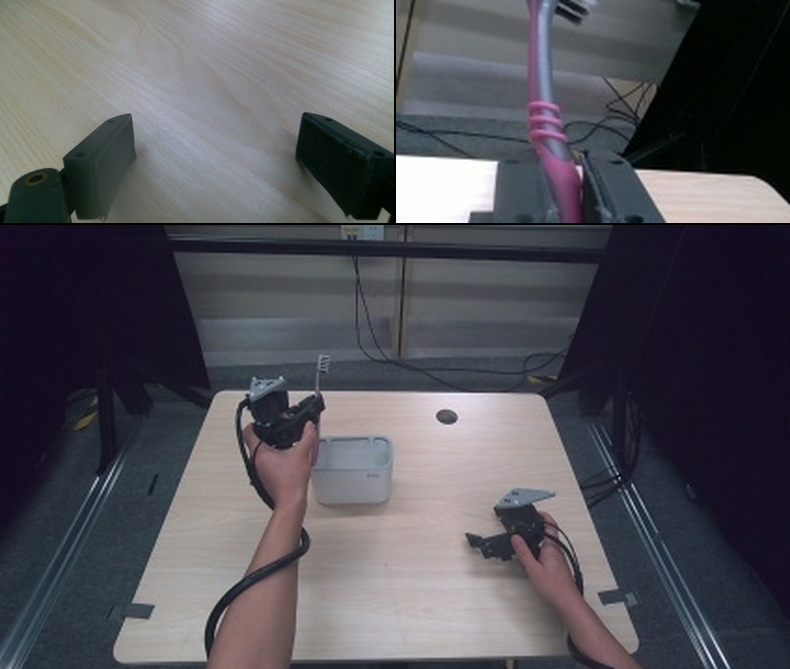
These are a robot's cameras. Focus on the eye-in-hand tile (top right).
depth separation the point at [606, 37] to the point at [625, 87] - 55 centimetres
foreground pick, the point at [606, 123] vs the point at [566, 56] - The point at [566, 56]
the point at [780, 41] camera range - 142 centimetres
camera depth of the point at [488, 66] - 167 centimetres
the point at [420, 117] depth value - 152 centimetres
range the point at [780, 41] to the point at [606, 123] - 81 centimetres
